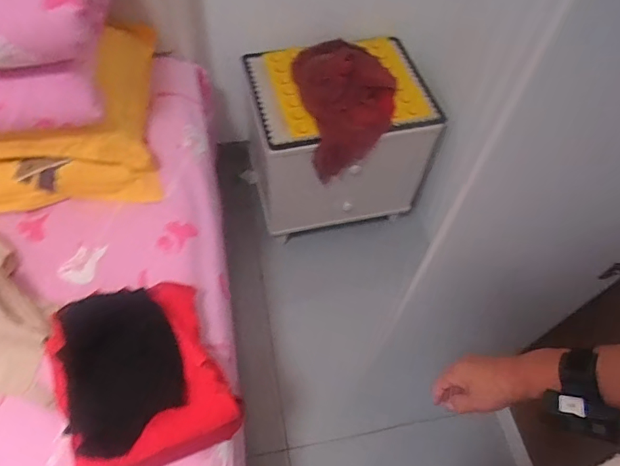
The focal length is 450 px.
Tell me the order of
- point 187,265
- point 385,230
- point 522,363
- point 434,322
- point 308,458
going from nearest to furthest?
1. point 522,363
2. point 187,265
3. point 308,458
4. point 434,322
5. point 385,230

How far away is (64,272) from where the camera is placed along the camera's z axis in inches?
34.96

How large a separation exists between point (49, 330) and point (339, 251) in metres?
0.994

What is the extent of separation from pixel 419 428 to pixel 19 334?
1.004 metres

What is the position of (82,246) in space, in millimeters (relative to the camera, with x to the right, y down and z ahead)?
(-454, 26, 906)

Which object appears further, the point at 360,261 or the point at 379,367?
the point at 360,261

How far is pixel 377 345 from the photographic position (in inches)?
54.91

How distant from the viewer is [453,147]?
1331mm

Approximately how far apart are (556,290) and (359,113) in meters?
0.711

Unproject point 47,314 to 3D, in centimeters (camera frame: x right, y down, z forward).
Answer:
(-46.6, 14.5, 80.8)

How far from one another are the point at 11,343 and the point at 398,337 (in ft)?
3.275

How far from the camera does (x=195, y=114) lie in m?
1.121

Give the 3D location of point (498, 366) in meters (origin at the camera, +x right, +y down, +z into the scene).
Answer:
(0.235, 0.166, 0.566)

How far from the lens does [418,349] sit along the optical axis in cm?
137.7

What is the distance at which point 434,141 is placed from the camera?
50.59 inches

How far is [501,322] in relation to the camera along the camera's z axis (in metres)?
1.323

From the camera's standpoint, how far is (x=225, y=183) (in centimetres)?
162.1

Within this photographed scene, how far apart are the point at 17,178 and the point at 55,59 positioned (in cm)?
30.3

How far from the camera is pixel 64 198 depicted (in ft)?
3.162

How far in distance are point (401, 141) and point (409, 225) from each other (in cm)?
40.7

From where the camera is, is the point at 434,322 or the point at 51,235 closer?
the point at 51,235

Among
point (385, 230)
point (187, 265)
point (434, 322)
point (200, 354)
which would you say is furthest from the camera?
point (385, 230)

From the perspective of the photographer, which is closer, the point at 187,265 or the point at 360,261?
the point at 187,265
